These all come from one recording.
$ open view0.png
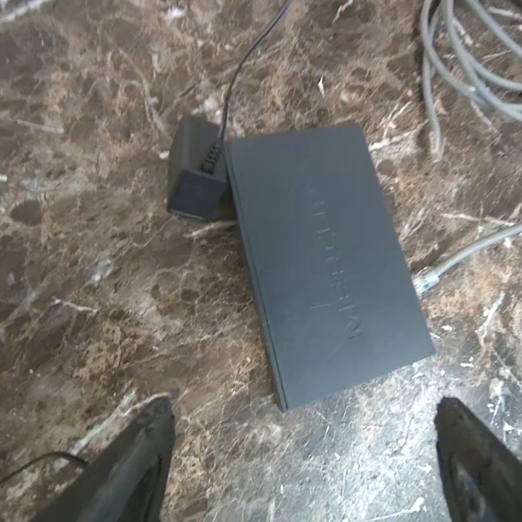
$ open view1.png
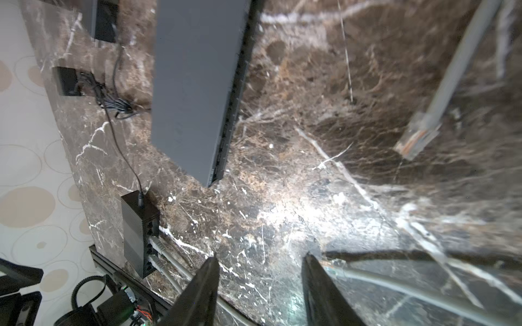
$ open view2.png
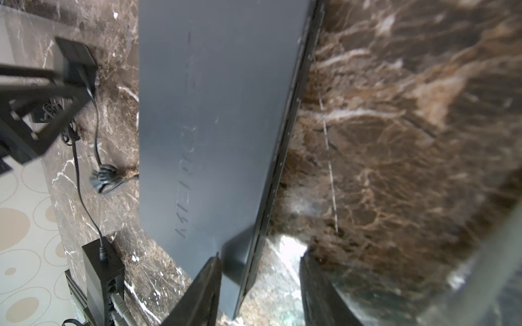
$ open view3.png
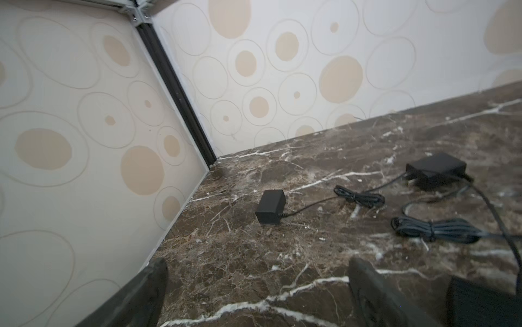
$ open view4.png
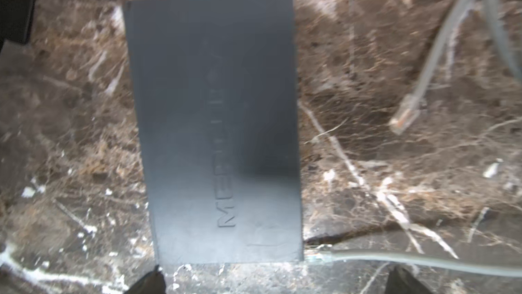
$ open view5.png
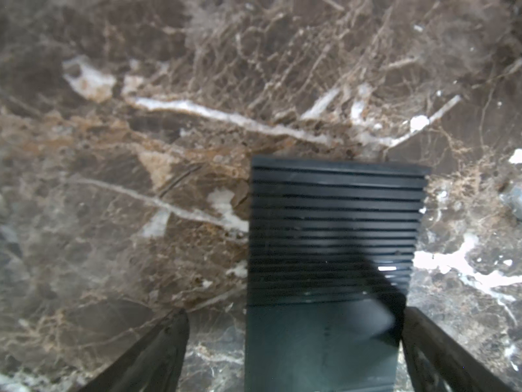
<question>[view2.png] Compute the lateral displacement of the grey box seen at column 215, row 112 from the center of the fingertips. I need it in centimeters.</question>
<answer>Left: 2.1 cm.</answer>
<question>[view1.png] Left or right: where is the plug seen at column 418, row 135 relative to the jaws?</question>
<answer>Right.</answer>
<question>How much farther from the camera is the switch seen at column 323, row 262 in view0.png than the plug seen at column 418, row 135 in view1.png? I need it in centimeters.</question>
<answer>11.2 cm.</answer>
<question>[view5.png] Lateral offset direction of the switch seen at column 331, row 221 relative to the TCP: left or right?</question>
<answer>Right.</answer>
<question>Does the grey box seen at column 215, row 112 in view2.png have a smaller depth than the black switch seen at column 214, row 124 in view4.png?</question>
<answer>Yes.</answer>
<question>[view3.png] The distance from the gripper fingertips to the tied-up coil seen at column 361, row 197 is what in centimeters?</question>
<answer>21.3 cm.</answer>
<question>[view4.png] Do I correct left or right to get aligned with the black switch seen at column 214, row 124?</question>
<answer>Left.</answer>
